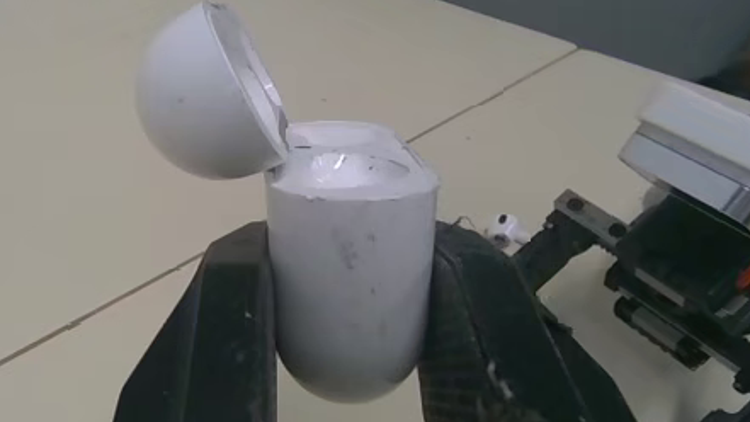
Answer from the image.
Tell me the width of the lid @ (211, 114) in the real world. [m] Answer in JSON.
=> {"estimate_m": 0.016}
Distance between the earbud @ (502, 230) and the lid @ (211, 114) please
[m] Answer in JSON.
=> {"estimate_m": 0.281}
